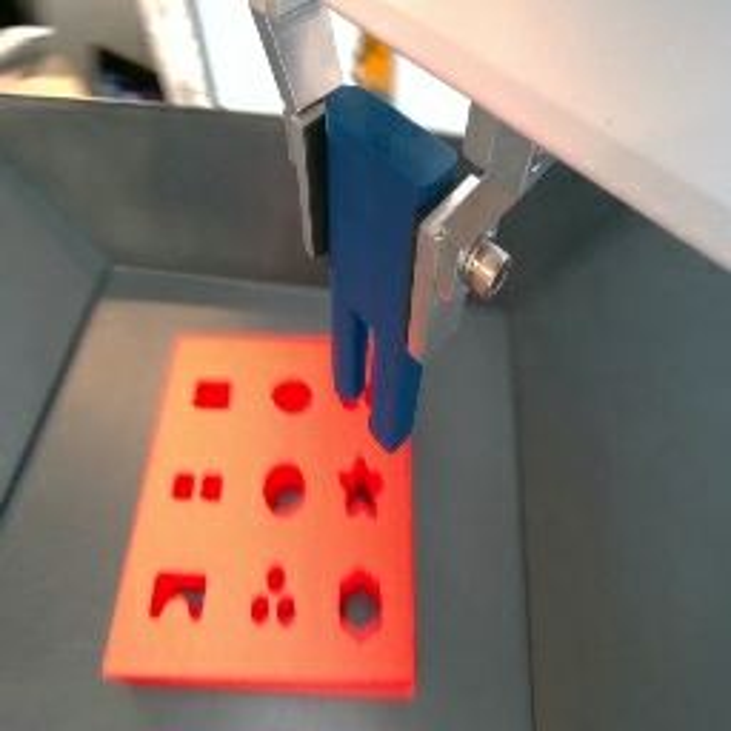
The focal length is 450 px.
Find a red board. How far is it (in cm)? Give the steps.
Pixel: (272, 515)
Edge pixels: (138, 505), (412, 521)
Apparent size = sqrt((412 - 138)^2 + (521 - 505)^2) = 274 px
True size ≈ 23.0 cm
Distance = focal length * true size / apparent size = 450 * 23.0 / 274 = 37.8 cm
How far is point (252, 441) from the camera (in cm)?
39.9
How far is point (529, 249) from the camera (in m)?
0.474
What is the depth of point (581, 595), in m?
0.351
